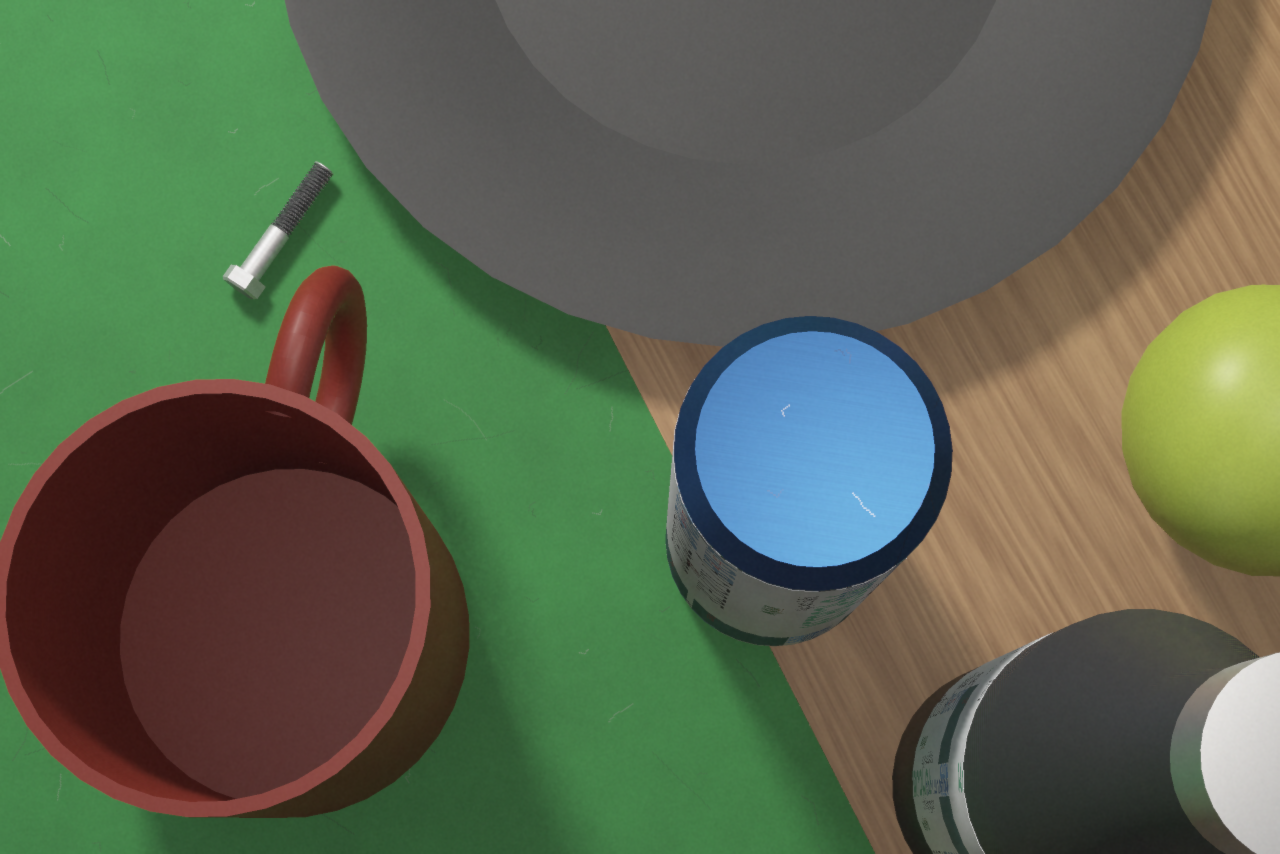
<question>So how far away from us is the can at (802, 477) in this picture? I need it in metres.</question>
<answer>~0.392 metres.</answer>
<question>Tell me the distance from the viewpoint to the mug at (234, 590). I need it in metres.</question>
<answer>~0.519 metres.</answer>
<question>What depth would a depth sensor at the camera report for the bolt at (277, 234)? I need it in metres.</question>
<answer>~0.533 metres.</answer>
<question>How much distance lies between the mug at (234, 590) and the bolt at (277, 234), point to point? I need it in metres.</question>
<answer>~0.091 metres.</answer>
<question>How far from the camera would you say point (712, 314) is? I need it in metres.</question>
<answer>~0.518 metres.</answer>
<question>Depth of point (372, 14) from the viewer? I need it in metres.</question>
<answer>~0.536 metres.</answer>
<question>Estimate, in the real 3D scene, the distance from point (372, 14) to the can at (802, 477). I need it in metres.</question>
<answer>~0.209 metres.</answer>
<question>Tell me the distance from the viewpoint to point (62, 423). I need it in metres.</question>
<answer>~0.531 metres.</answer>
